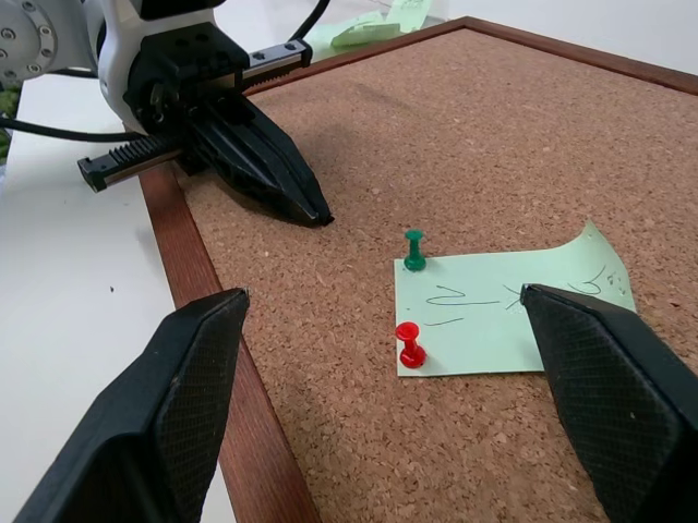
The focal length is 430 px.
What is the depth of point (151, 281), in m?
0.190
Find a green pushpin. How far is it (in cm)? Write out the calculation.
Pixel: (416, 262)
Opposite edges: (414, 229), (414, 270)
Span in pixels = 270 - 229 = 41 px
Actual span ≈ 1.5 cm
Distance = focal length * actual span / span in pixels = 430 * 1.5 / 41 = 15.7 cm
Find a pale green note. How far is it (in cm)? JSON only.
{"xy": [461, 300], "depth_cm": 14.5}
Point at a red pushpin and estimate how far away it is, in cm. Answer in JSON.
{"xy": [412, 356], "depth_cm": 12.8}
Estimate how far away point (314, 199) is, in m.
0.183
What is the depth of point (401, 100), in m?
0.265
